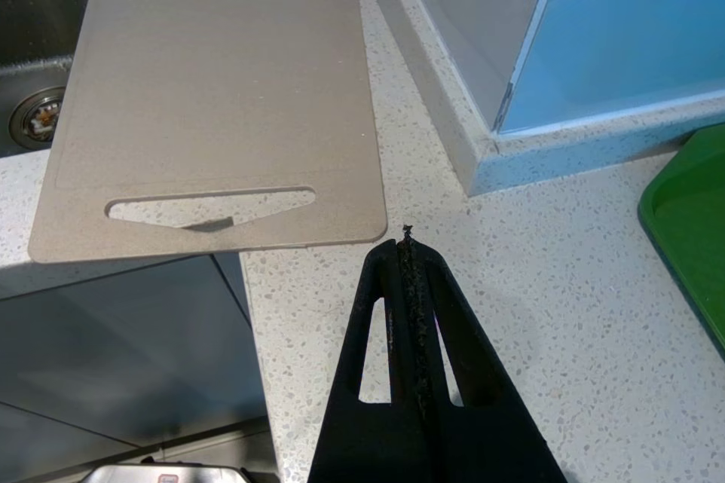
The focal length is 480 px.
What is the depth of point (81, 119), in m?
0.387
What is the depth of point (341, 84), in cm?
40.5
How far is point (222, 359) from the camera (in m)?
0.659
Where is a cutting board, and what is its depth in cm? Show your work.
Pixel: (212, 113)
Edge pixels: (55, 132), (374, 113)
Size in pixels = √((374 − 55)² + (132 − 113)²) = 320 px
True size ≈ 25.4 cm
Depth = focal length × true size / size in pixels = 480 × 25.4 / 320 = 38.1 cm
